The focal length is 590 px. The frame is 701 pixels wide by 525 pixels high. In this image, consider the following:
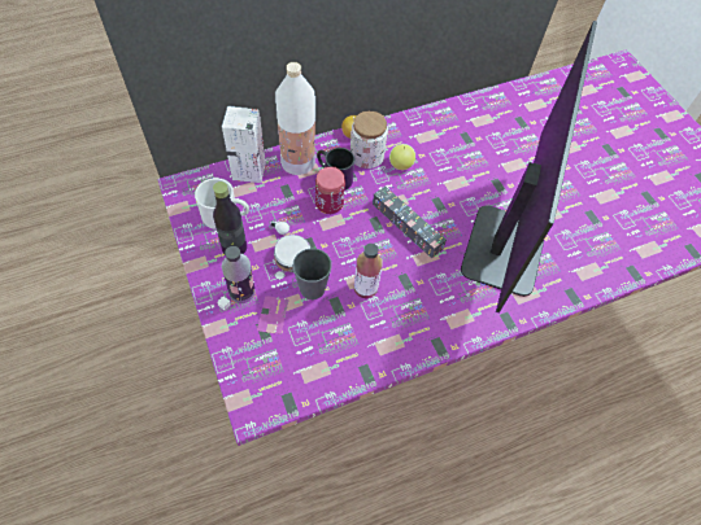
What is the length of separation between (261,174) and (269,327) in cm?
41.5

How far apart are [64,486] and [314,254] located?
131.6 centimetres

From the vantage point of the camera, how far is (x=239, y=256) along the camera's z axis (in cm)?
117.0

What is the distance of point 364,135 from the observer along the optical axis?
1.41 metres

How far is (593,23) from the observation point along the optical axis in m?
1.13

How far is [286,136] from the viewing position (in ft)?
4.52

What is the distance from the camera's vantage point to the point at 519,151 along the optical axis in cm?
156.7

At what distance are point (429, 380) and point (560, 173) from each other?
1.35 meters

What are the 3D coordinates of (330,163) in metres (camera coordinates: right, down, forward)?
(-0.051, -0.249, 1.469)

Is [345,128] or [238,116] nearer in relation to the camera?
[238,116]

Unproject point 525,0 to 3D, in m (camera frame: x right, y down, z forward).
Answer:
(0.584, -0.878, 1.959)

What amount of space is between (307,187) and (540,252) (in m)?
0.59

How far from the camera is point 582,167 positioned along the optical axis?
1.55 meters

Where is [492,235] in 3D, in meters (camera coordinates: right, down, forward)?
(0.341, -0.066, 1.413)

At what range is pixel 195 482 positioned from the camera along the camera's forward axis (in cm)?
194.3

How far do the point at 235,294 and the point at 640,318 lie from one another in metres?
1.75

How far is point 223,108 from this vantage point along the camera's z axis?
1832 mm

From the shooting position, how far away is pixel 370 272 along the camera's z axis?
122.1 centimetres

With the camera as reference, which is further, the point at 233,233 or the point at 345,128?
the point at 345,128

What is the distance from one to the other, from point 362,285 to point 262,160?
1.439 feet
